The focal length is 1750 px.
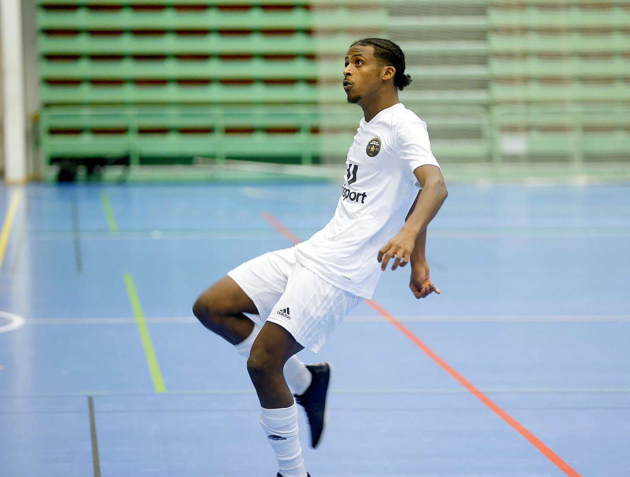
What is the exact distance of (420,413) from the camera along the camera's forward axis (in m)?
7.90

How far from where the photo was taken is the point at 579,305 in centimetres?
1256

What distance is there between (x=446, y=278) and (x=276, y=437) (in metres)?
8.81

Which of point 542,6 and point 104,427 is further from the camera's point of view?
point 542,6

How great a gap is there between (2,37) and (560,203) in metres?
11.0

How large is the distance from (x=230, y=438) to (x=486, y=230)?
13.0m

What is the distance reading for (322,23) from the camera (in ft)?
103

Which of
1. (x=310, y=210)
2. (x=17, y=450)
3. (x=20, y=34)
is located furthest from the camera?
(x=20, y=34)

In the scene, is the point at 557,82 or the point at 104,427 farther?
the point at 557,82

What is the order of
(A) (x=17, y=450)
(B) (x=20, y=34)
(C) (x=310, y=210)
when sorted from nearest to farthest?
(A) (x=17, y=450)
(C) (x=310, y=210)
(B) (x=20, y=34)

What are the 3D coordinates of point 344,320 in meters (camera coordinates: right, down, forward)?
(0.20, 0.56, 11.90)

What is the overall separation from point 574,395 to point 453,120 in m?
24.6

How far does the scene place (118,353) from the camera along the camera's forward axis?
977cm

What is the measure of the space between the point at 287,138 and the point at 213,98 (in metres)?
1.70

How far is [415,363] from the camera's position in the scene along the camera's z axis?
9.52 m

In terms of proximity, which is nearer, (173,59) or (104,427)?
(104,427)

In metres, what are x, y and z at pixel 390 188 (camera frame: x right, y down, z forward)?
(0.25, -0.17, 5.90)

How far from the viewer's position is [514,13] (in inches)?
1255

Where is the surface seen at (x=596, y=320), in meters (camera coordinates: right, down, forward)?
(1.87, 0.55, 11.66)

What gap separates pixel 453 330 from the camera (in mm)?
11043

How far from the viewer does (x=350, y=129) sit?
3081cm

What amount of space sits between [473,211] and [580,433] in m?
16.1

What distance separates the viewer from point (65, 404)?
314 inches
